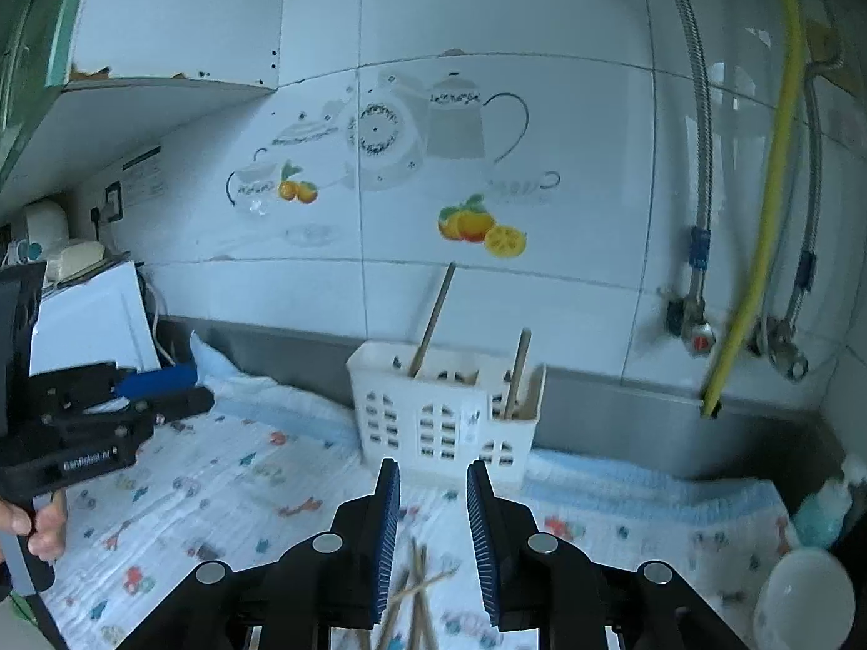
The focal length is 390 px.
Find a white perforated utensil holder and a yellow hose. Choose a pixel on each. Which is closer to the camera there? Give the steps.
White perforated utensil holder: at (435, 422), depth ~ 37.6 cm
Yellow hose: at (744, 320), depth ~ 31.2 cm
Comparison: 31.2 < 37.6
Closer: yellow hose
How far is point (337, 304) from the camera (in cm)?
50.3
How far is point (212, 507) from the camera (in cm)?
37.9
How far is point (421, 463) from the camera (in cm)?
41.2
